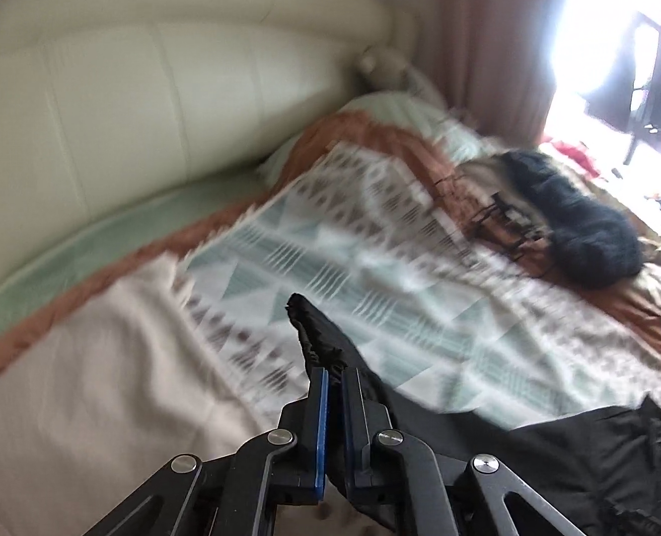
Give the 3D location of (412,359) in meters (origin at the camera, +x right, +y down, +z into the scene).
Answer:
(0.101, 0.112, 0.359)

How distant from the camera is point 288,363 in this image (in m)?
0.33

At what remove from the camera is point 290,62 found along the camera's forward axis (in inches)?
26.26

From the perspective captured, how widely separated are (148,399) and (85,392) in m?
0.07

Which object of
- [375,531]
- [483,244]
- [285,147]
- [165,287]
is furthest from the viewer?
[285,147]

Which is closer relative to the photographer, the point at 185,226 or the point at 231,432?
the point at 231,432

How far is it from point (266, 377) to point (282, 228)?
0.29 metres

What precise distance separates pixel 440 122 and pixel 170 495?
898 mm

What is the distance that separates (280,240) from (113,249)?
29.3 centimetres

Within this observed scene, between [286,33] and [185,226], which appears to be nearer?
[185,226]

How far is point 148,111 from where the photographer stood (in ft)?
1.38

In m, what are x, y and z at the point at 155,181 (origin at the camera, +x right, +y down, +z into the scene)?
(-0.331, -0.172, 0.508)

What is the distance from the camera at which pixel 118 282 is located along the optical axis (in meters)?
0.32

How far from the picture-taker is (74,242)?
41.1 centimetres

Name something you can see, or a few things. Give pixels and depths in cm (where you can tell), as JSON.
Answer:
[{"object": "dark knitted garment", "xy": [581, 229], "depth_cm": 62.6}, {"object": "cream padded headboard", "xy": [128, 98], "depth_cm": 37.6}, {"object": "beige cloth", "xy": [78, 374], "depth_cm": 21.3}, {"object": "shirt", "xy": [581, 450]}]

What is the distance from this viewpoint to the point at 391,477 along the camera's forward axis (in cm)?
6.2

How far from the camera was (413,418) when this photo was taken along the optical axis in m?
0.26

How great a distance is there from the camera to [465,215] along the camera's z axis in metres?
0.65
